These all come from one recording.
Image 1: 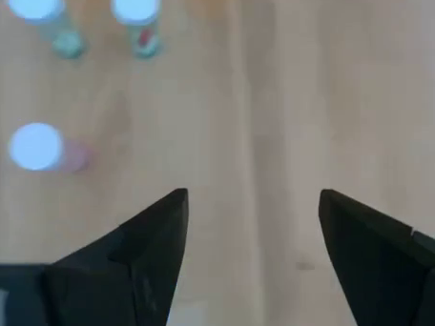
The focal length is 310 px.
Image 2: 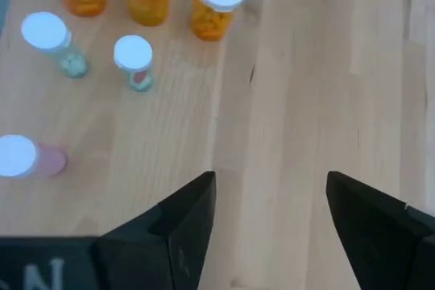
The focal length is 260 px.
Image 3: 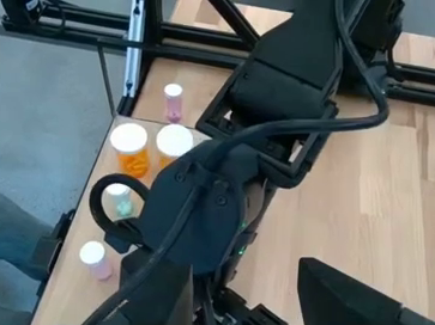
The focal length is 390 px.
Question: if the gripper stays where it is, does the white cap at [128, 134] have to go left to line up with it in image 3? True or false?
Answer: False

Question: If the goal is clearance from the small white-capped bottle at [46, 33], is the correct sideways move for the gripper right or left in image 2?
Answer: Right

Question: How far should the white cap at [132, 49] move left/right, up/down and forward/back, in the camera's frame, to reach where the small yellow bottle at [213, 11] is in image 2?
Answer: Right: 5.6 centimetres / up: 4.5 centimetres / forward: 3.3 centimetres

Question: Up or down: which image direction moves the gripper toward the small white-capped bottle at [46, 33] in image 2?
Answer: Up

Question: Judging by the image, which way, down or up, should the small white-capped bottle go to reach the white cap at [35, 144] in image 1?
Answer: Down

